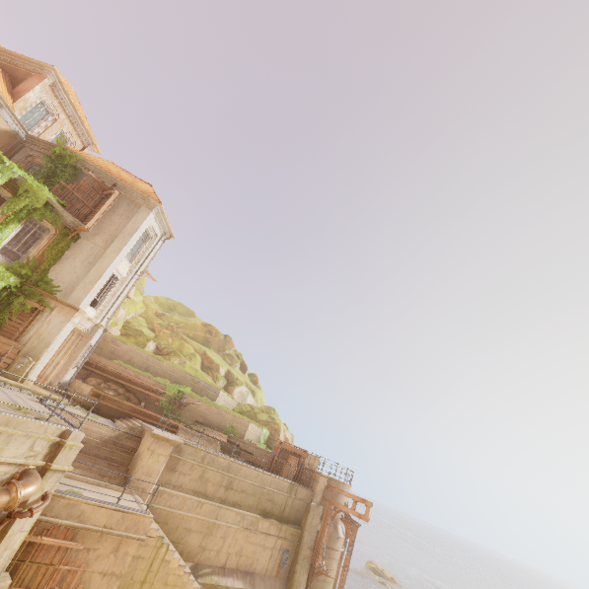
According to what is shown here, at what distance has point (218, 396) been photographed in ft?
86.0

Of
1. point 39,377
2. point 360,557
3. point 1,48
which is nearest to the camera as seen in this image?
point 39,377

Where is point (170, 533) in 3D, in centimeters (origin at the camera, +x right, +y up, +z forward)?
(-578, -1111, 1438)

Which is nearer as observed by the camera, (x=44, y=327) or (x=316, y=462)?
(x=44, y=327)

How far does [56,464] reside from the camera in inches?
382

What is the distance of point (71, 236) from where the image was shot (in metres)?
18.8

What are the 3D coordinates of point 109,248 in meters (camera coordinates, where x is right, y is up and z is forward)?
(-11.46, 2.82, 19.65)

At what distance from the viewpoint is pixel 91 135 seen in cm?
2435

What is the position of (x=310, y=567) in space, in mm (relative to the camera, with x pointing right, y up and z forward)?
(924, -16347, 18375)

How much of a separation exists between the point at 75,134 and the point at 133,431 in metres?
21.8

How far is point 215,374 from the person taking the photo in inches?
1308

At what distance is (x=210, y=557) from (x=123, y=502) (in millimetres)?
6500

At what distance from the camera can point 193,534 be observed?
49.2 feet

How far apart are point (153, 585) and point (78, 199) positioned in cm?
1982

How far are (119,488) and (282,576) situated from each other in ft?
36.8

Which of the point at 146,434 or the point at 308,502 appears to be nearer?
the point at 146,434

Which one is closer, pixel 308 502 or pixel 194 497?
pixel 194 497

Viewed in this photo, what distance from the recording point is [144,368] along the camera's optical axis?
23677 millimetres

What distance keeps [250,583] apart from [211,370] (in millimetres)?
19874

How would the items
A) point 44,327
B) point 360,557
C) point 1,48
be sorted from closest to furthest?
point 44,327 → point 1,48 → point 360,557

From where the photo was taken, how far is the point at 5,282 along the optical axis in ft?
53.9

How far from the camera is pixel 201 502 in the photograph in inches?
609

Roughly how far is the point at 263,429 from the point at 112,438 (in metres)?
13.8
